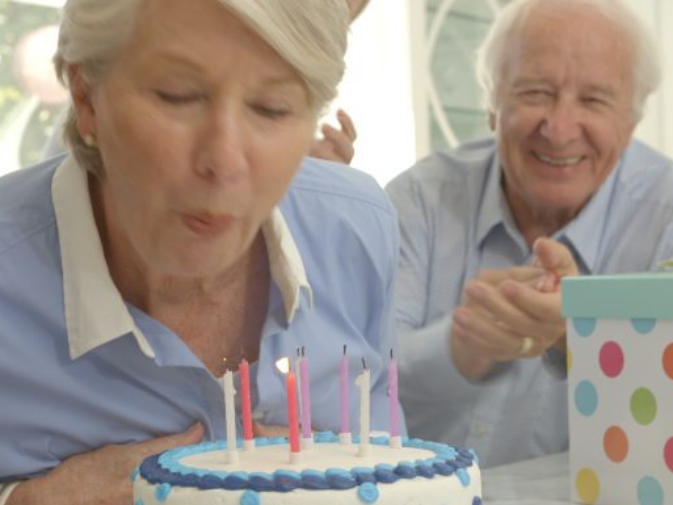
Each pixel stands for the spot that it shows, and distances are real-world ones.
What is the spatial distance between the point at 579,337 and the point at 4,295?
66 centimetres

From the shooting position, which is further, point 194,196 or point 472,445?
point 472,445

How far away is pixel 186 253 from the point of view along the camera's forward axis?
1.20 metres

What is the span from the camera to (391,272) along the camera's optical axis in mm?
1570

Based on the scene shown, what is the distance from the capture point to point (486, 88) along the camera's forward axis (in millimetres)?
2389

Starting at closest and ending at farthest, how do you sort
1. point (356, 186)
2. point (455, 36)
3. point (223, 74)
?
1. point (223, 74)
2. point (356, 186)
3. point (455, 36)

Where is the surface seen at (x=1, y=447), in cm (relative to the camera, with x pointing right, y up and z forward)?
(-34, -20, 122)

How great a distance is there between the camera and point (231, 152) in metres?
1.15

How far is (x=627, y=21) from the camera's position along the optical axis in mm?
2207

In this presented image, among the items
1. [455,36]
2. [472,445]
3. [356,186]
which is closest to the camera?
[356,186]

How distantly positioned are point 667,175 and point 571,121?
22cm

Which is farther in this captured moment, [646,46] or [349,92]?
[349,92]

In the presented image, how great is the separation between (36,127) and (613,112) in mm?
1971

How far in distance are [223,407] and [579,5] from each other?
1.24 metres

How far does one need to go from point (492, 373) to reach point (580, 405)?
47 centimetres

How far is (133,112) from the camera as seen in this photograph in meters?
1.18

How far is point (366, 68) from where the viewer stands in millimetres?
4262

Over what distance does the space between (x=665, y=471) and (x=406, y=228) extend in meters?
0.99

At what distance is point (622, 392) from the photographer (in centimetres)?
136

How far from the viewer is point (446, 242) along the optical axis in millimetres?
2230

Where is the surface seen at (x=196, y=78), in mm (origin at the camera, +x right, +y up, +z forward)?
(-135, 168, 1152)

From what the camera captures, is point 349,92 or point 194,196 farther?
point 349,92

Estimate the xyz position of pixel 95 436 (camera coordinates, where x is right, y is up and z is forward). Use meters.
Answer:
(-0.26, -0.19, 1.26)
